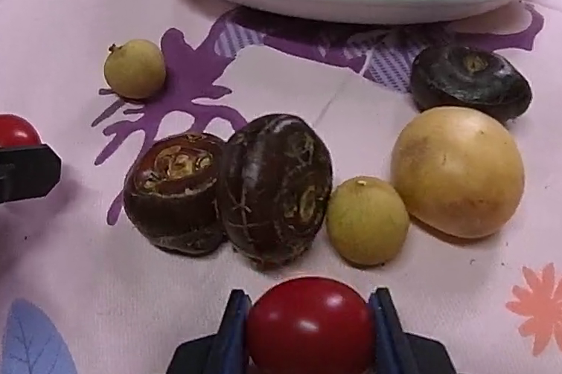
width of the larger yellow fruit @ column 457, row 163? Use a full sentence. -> Width-wise, the larger yellow fruit @ column 457, row 163 comes in at 4.4 cm.
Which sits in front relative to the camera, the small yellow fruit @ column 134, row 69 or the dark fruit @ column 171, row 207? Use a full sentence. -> Comparing the small yellow fruit @ column 134, row 69 and the dark fruit @ column 171, row 207, the smaller distance from the camera belongs to the dark fruit.
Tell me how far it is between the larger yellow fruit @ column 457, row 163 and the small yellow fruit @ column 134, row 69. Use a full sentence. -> The estimated distance from the small yellow fruit @ column 134, row 69 to the larger yellow fruit @ column 457, row 163 is 13.3 cm.
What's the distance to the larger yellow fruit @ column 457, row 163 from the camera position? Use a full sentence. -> The larger yellow fruit @ column 457, row 163 sits 13.3 cm from the camera.
